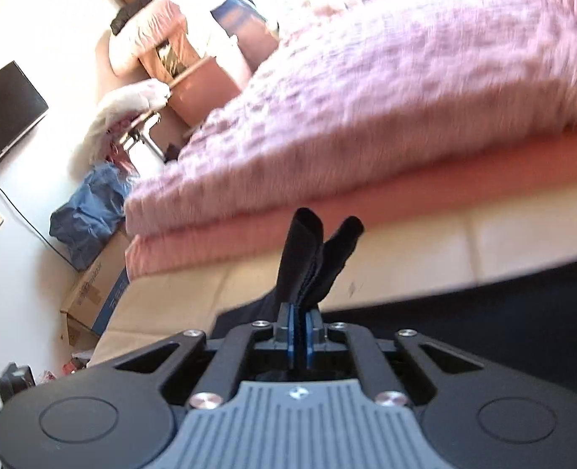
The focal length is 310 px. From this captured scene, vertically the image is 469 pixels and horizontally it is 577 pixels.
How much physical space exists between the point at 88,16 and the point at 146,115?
42.49 inches

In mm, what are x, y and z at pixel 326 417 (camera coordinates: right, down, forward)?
(7, 34, 51)

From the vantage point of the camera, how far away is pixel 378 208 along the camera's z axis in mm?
444

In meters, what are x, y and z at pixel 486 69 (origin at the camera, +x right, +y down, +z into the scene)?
(0.302, -0.256, 0.365)

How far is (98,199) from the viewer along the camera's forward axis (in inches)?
53.48

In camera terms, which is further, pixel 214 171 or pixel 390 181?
pixel 214 171

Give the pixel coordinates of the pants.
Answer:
(316,259)

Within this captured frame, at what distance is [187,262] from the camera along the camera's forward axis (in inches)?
26.34

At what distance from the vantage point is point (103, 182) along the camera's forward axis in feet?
4.54

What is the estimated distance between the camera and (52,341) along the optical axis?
1133 millimetres

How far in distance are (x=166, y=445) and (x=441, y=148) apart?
1.475ft

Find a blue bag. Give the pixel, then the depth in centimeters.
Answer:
[85,217], 125.3 centimeters

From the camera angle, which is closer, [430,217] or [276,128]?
[430,217]

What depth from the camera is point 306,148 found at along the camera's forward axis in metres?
0.49

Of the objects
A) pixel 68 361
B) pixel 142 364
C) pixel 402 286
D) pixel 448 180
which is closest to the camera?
pixel 142 364

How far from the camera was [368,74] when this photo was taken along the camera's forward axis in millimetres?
613

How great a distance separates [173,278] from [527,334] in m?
0.66

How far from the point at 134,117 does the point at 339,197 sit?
1.48 meters

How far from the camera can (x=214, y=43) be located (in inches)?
67.59
